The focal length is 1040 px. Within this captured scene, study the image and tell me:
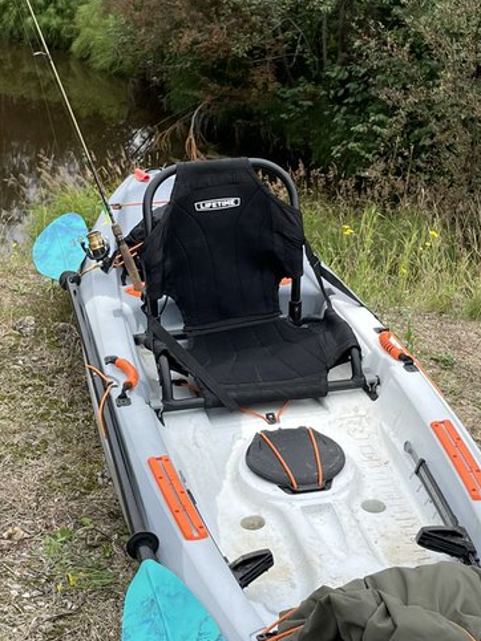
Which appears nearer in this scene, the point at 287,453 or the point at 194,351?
the point at 287,453

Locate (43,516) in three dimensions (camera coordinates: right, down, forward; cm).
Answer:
(-72, 71, 377)

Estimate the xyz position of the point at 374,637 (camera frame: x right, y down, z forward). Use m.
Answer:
(0.32, 0.75, 2.47)

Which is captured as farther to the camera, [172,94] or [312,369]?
[172,94]

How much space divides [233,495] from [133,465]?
1.18 feet

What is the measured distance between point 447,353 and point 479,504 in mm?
1910

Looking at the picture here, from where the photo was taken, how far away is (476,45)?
8321mm

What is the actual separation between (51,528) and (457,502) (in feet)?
4.73

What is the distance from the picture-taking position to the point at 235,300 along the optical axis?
433cm

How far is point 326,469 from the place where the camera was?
351cm

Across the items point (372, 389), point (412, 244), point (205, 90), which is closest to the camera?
point (372, 389)

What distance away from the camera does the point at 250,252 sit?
4330mm

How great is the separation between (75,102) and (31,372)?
10.2m

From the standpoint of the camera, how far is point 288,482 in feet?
11.3

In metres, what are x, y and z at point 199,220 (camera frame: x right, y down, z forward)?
(-0.17, -0.41, 4.25)

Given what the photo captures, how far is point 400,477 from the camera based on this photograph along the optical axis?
3.57m

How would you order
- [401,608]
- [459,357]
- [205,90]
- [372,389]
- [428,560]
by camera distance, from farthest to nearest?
[205,90], [459,357], [372,389], [428,560], [401,608]

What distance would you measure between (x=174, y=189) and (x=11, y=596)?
1732 mm

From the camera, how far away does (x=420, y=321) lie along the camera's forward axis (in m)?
5.38

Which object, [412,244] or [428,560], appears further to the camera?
[412,244]

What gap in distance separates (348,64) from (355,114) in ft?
2.37

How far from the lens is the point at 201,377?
392cm

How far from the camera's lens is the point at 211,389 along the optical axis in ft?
12.7
